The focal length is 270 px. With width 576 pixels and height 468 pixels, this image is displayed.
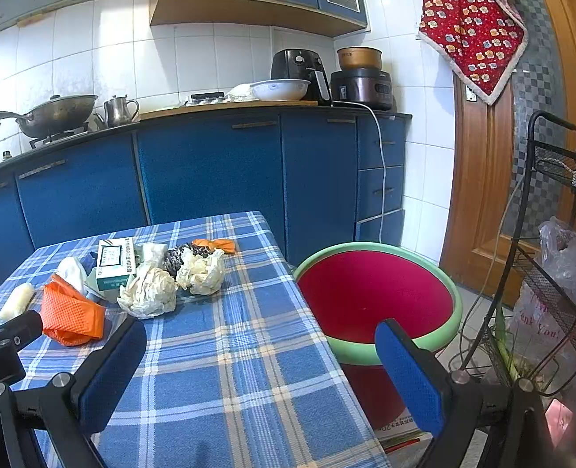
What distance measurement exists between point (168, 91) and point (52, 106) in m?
0.593

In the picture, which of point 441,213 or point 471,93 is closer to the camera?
point 471,93

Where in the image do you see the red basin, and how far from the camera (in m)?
(373, 299), 0.467 m

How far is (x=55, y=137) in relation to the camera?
638 mm

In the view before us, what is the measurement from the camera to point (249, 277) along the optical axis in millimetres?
335

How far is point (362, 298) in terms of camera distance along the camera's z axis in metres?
0.470

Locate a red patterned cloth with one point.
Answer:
[468,20]

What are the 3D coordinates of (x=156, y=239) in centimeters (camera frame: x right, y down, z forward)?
(-24.5, 1.0, 46.4)

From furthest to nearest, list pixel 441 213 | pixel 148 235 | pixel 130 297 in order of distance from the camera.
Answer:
pixel 441 213, pixel 148 235, pixel 130 297

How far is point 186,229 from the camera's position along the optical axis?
0.501 metres

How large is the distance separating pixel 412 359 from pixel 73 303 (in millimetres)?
299

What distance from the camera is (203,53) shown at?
1059mm

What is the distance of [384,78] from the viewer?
1.079m

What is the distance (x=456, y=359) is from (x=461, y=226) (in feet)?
2.009

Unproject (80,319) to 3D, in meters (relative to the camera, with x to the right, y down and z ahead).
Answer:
(-0.211, 0.088, 0.207)

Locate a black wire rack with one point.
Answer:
(550, 280)

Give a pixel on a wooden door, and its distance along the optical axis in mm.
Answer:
(481, 197), 970 mm

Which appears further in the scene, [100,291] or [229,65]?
[229,65]

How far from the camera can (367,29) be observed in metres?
1.175

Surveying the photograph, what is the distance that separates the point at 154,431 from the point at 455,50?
4.313ft

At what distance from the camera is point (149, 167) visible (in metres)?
0.672
